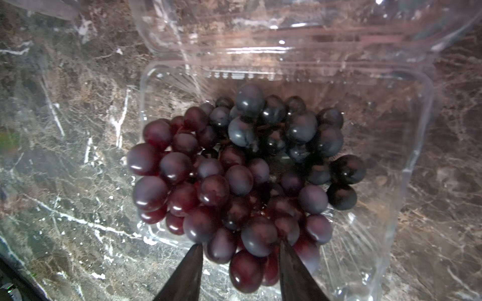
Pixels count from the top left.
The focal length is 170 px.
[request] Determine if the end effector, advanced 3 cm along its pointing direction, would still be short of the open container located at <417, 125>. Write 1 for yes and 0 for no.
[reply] 1
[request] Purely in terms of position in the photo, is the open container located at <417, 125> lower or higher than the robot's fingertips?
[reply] The open container located at <417, 125> is higher in the photo.
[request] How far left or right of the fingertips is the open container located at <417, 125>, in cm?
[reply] It comes to 12.8 cm right.
